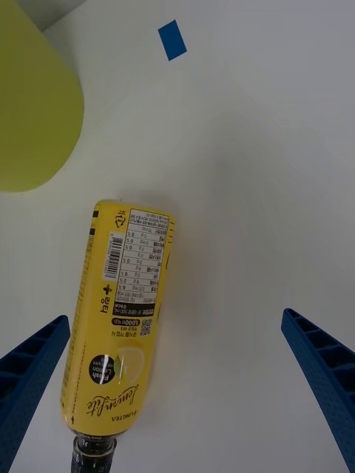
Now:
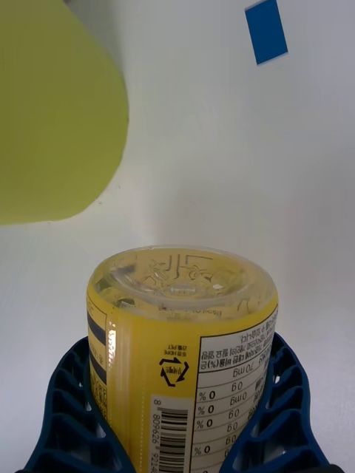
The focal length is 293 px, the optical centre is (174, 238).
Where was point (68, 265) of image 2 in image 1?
[38, 225]
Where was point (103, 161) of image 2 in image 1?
[64, 133]
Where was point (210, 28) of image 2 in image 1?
[136, 42]
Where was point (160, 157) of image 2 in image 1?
[107, 129]
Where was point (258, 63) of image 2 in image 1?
[169, 59]
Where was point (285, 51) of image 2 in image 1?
[185, 51]
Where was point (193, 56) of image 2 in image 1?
[126, 60]
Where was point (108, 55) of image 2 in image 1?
[66, 63]
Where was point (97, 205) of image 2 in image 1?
[61, 172]
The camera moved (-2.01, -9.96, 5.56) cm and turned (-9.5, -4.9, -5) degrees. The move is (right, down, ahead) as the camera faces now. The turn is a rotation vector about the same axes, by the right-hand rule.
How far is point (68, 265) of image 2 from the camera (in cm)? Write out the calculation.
In image 1: (38, 225)
Lens distortion: small
Without the rotation = (38, 225) rotated by (9.5, 4.9, 5) degrees = (68, 166)
Shift in y = 166 − 265 = -99 px
Pixels from centre = 166 − 238 = -72 px
Depth = (focal length × move down − pixels from centre × move ahead) ÷ shift = (293 × (-9.96) − (-72) × 5.56) ÷ (-99) = (-2918.28 − (-400.32)) ÷ (-99) = -2517.96 ÷ (-99) = 25.4 cm
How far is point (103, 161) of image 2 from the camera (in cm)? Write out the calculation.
In image 1: (64, 133)
Lens distortion: small
Without the rotation = (64, 133) rotated by (9.5, 4.9, 5) degrees = (96, 69)
Shift in y = 69 − 161 = -92 px
Pixels from centre = 69 − 238 = -169 px
Depth = (focal length × move down − pixels from centre × move ahead) ÷ shift = (293 × (-9.96) − (-169) × 5.56) ÷ (-92) = (-2918.28 − (-939.64)) ÷ (-92) = -1978.64 ÷ (-92) = 21.5 cm
